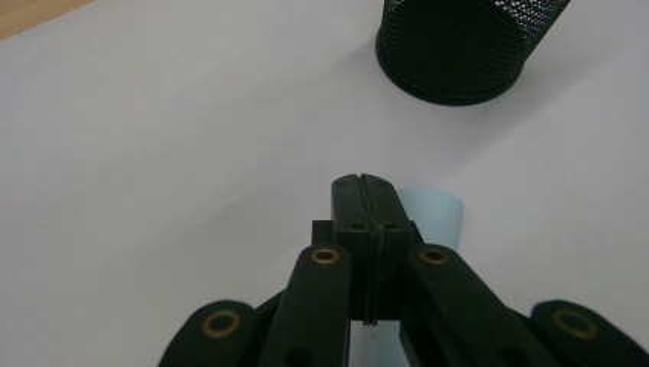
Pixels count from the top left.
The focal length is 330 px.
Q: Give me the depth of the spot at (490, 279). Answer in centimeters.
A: It's about 13.9 centimeters away.
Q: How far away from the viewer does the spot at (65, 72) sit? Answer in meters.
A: It's 0.201 meters away.
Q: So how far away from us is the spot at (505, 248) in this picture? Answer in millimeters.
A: 144 millimeters, roughly.
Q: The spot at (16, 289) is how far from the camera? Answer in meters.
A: Estimated at 0.148 meters.
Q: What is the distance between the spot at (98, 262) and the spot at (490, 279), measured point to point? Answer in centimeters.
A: Close to 17.4 centimeters.
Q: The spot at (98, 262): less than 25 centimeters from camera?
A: Yes
